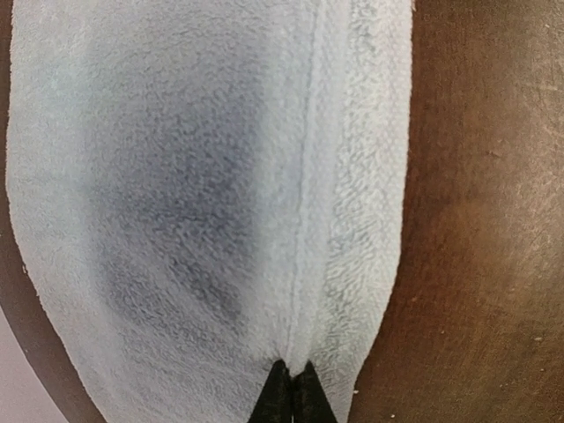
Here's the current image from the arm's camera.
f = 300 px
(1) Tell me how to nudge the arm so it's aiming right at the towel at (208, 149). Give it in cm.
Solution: left: 2.2 cm and up: 7.3 cm
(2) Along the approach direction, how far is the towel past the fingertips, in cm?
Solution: about 1.2 cm
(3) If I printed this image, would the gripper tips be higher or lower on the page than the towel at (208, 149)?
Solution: lower
